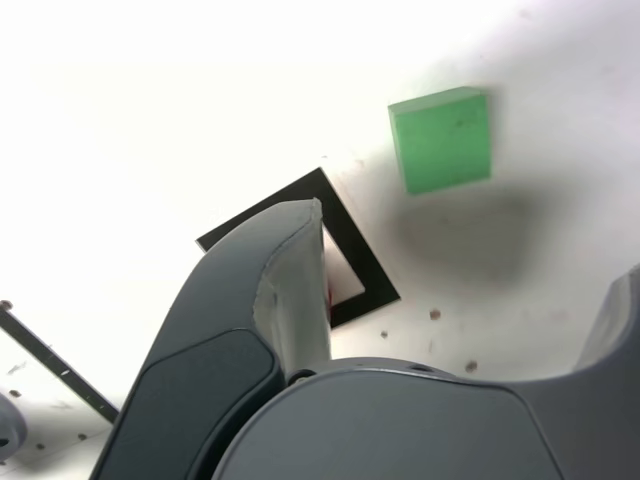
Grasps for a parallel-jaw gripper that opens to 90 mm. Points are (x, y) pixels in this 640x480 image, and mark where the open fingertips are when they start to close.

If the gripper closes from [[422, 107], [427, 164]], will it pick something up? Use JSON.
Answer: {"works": false, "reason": "too_narrow"}

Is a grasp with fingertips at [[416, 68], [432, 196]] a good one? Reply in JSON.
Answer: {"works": true}

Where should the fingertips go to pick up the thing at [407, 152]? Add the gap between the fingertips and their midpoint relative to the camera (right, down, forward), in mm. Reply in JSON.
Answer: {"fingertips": [[373, 148], [494, 121]], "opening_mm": 63, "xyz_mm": [61, -55, 204]}

